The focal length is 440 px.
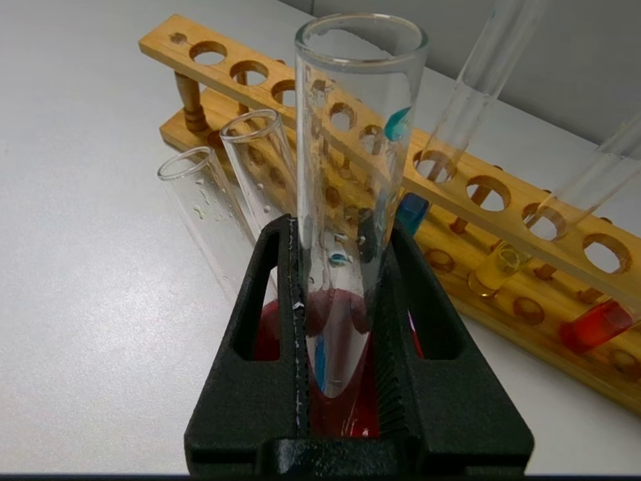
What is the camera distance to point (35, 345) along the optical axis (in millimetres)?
234

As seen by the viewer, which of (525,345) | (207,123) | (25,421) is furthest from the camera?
(207,123)

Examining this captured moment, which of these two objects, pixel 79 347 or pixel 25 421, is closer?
pixel 25 421

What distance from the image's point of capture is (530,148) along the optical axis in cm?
37.2

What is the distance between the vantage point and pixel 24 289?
9.84 inches

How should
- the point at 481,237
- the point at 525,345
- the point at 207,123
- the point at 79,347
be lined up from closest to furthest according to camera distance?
the point at 79,347
the point at 525,345
the point at 481,237
the point at 207,123

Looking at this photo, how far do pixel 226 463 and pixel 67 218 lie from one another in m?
0.26

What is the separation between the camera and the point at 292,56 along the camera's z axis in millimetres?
409

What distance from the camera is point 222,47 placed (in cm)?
25.8

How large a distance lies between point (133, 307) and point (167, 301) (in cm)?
2.0

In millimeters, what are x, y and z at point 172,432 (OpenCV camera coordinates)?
(-77, 100, 221)

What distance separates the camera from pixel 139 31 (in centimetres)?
40.4

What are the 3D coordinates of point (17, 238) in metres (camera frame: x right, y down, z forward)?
(-0.195, -0.001, 0.267)

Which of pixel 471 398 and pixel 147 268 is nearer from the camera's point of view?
pixel 471 398

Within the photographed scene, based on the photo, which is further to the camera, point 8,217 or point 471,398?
point 8,217

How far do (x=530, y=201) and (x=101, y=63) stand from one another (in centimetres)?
36.0

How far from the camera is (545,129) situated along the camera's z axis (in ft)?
1.27

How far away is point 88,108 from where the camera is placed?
340 mm

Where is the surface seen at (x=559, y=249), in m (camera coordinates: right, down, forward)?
(0.110, 0.004, 0.207)

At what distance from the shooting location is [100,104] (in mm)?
344

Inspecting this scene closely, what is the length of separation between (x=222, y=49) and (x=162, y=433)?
0.722 ft

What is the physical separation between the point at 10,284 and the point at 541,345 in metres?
0.32
